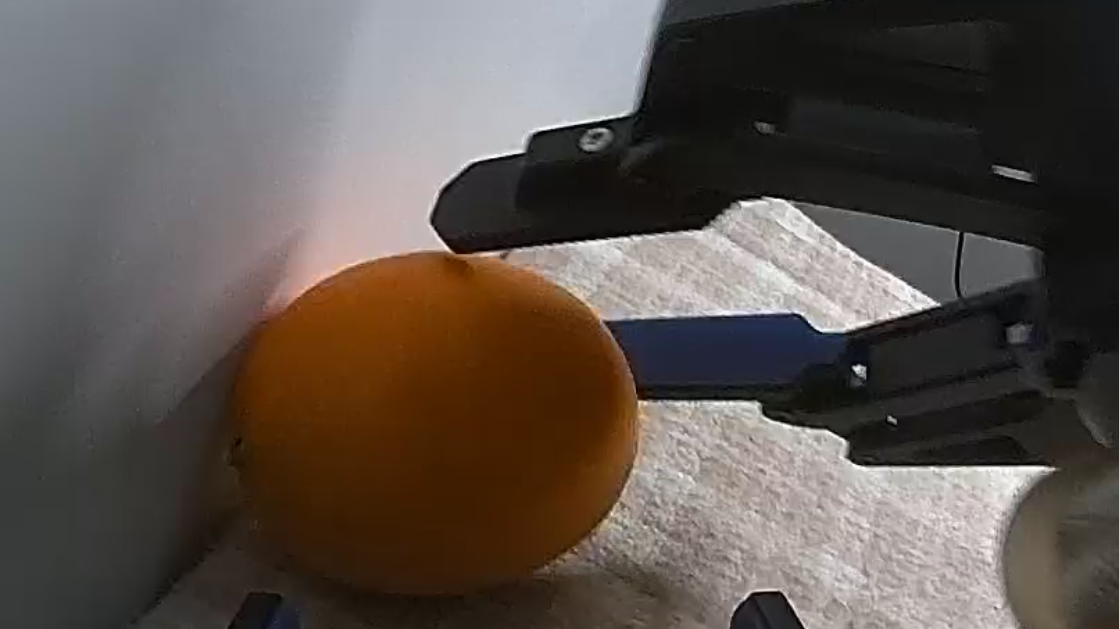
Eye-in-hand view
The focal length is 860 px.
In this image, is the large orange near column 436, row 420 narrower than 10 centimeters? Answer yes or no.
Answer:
Yes
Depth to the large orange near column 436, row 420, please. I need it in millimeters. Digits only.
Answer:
134
